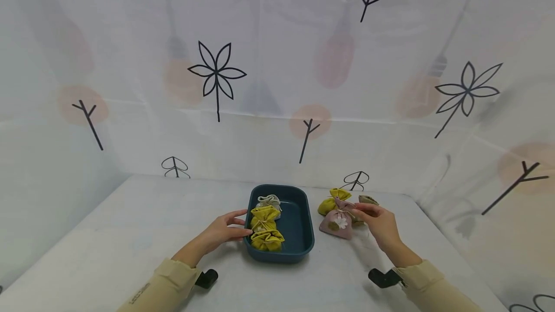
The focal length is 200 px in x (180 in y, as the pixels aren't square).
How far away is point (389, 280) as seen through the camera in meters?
0.39

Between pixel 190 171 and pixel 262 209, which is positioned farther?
pixel 190 171

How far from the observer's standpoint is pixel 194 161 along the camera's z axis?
683 millimetres

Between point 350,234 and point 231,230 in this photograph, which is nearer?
point 231,230

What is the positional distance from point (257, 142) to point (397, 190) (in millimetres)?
534

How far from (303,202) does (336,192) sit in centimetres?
9.9

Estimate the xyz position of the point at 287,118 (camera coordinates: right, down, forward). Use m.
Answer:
(0.047, -0.116, 0.562)

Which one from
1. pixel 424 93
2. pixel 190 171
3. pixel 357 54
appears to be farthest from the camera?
pixel 190 171

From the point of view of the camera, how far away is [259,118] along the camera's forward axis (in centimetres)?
57.0

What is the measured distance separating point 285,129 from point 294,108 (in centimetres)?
7.2

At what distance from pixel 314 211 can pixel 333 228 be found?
10.0cm

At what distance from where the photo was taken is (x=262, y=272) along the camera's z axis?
45.1 cm

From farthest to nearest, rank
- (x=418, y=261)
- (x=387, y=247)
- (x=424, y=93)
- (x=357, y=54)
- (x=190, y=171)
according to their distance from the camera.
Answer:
(x=190, y=171), (x=424, y=93), (x=357, y=54), (x=387, y=247), (x=418, y=261)

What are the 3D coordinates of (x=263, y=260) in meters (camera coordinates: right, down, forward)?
(-0.016, 0.265, 0.466)

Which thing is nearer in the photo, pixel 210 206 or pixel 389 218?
pixel 389 218

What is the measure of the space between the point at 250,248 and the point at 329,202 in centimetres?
27.0

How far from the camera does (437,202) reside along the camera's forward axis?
24.82 inches

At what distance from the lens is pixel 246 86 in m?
0.52

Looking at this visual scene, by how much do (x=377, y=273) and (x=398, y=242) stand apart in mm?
82

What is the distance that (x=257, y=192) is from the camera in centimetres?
59.6

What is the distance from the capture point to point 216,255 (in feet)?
1.55

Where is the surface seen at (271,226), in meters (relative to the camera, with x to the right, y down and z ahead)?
(0.003, 0.194, 0.503)

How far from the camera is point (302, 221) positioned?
1.853ft
